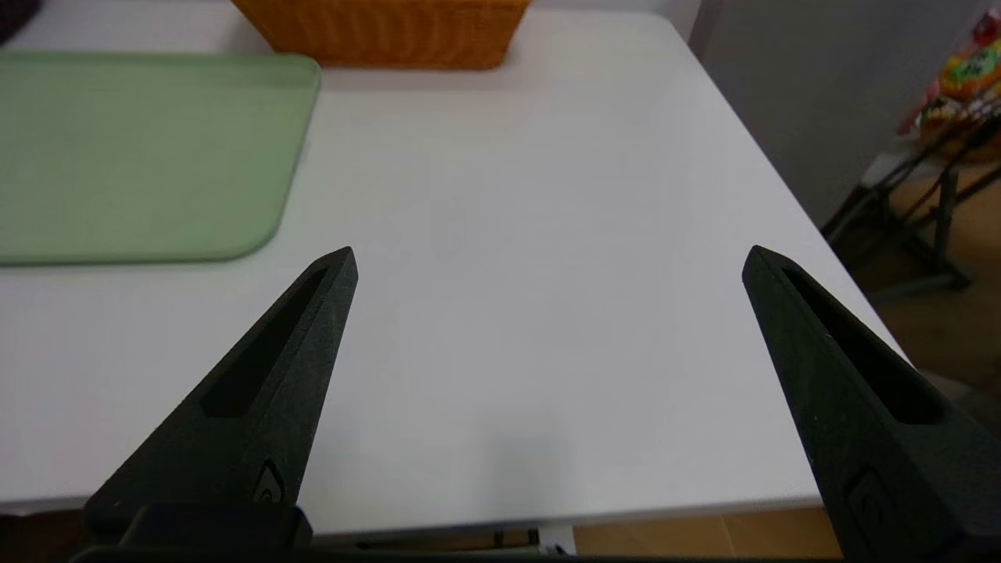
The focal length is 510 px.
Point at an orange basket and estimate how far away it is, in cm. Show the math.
Location: (397, 34)
Endpoints: (262, 34), (512, 34)
Span in pixels = 512 - 262 = 250 px
Physical span ≈ 23.3 cm
Distance = focal length * physical span / span in pixels = 510 * 23.3 / 250 = 47.5 cm
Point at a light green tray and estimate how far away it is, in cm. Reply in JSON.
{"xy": [151, 139], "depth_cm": 39.8}
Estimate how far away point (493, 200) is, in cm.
37.8
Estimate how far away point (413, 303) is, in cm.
31.0
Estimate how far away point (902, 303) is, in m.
1.39
